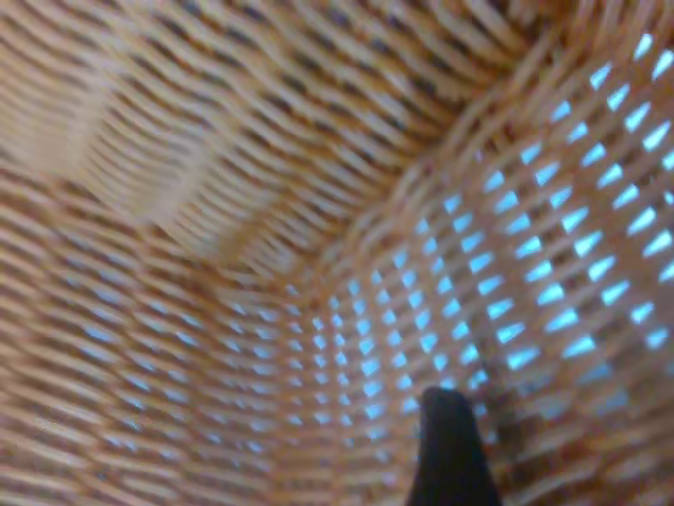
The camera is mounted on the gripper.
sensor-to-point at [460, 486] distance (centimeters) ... 8.7
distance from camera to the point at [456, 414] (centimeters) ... 10.9
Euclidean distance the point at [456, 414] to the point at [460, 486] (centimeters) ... 2.3
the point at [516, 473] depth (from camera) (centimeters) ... 10.9
